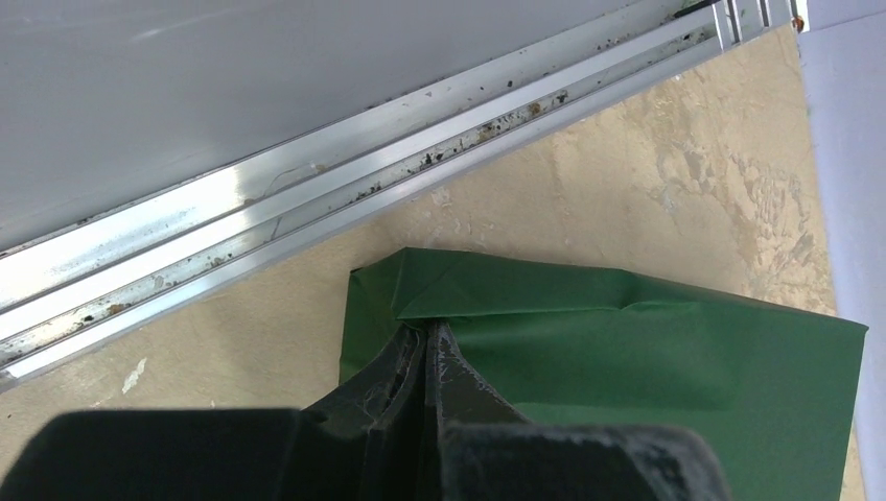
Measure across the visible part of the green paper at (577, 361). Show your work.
Real size ≈ 24.5 cm
Opposite edges: (347, 310), (849, 423)
Size in the image = √((849 − 347)² + (423 − 310)²) = 515 px
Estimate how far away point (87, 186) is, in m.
0.200
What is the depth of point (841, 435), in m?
0.214
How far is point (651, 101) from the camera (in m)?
0.252
